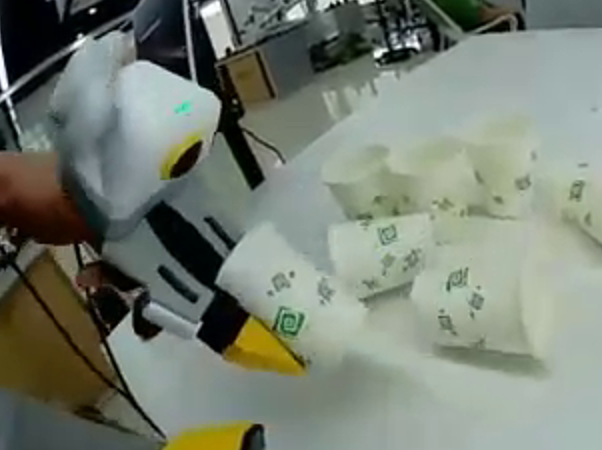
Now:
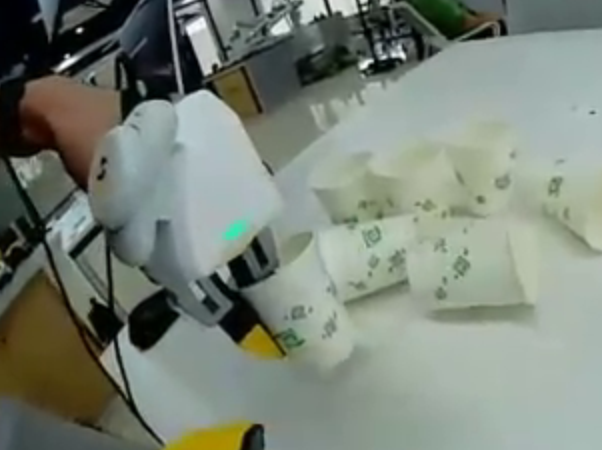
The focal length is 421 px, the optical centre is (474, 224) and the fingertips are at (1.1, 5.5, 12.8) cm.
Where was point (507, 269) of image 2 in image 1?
[523, 275]
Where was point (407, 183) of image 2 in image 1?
[424, 180]
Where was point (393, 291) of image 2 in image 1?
[406, 290]
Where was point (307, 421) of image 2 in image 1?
[307, 424]
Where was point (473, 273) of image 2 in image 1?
[490, 278]
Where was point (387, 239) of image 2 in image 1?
[402, 237]
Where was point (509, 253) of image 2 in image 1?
[526, 259]
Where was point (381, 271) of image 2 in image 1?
[395, 269]
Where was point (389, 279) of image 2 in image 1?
[403, 278]
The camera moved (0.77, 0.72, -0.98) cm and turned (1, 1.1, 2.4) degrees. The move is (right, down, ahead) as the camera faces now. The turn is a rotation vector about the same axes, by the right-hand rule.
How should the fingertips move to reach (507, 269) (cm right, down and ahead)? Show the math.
In image 1: (523, 275)
Lens distortion: too large to triangulate
Depth ≈ 28.0 cm
Right of the camera = (x − centre x) × depth / focal length = (507 − 474) × 28.0 / 421 = 2.2 cm
Down from the camera = (y − centre y) × depth / focal length = (269 − 224) × 28.0 / 421 = 3.0 cm
From the fingertips = (right, down, depth) − fingertips = (2.2, 3.0, 28.0) − (1.1, 5.5, 12.8) = (1.1, -2.5, 15.2) cm
Between the fingers? no
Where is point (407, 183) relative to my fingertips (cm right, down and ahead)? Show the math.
In image 1: (424, 180)
Lens distortion: small
Corrected for the turn = (424, 180) rotated by (-1, -1.1, -2.4) degrees = (414, 190)
Disparity in x = 414 − 407 = 7 px, too small to triangulate
Depth ≈ 36.3 cm
Right of the camera = (x − centre x) × depth / focal length = (407 − 474) × 36.3 / 421 = -5.8 cm
Down from the camera = (y − centre y) × depth / focal length = (183 − 224) × 36.3 / 421 = -3.5 cm
From the fingertips = (right, down, depth) − fingertips = (-5.8, -3.5, 36.3) − (1.1, 5.5, 12.8) = (-6.9, -9.0, 23.5) cm
Between the fingers? no
